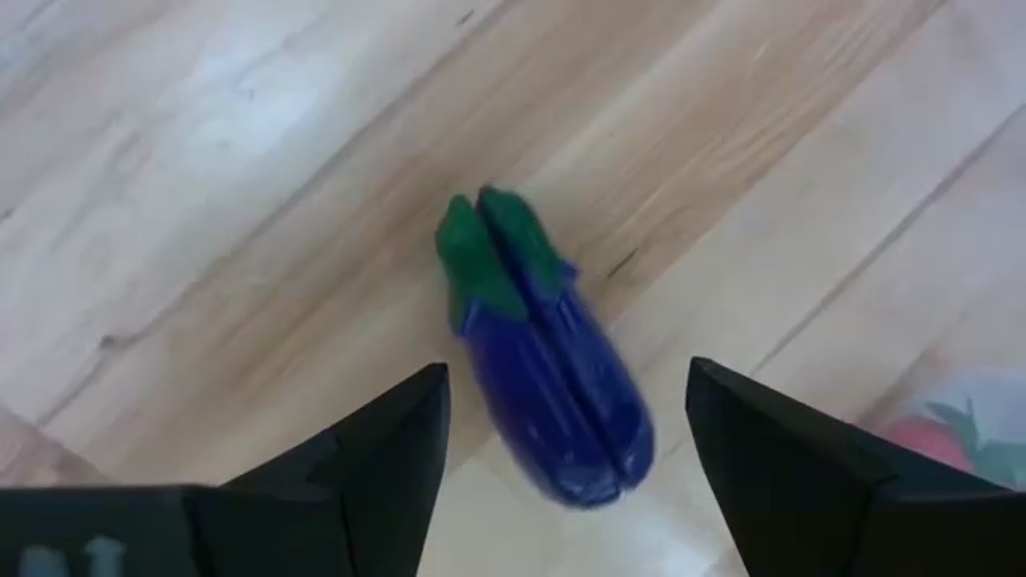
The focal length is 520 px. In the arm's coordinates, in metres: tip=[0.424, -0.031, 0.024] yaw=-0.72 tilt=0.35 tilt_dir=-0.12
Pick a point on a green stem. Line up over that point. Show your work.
Green stem: at (481, 270)
Where the gripper would land: (566, 384)
Offset right in the image ≈ -0.017 m
Offset up in the image ≈ 0.024 m
Image right, in the arm's axes = (cos(yaw), sin(yaw)) = (cos(-0.72), sin(-0.72)) = (0.752, -0.659)
Image up, in the arm's axes = (-sin(yaw), cos(yaw)) = (0.659, 0.752)
Move = offset right * image right + offset up * image up = -0.017 * (0.752, -0.659) + 0.024 * (0.659, 0.752) = (0.003, 0.029) m
New position = tip + move = (0.424, -0.031) + (0.003, 0.029) = (0.427, -0.002) m
Distance to move = sqrt(0.003^2 + 0.029^2) = 0.029 m
Lined up before moving (within 0.02 m)? 0.029 >= 0.02, so no
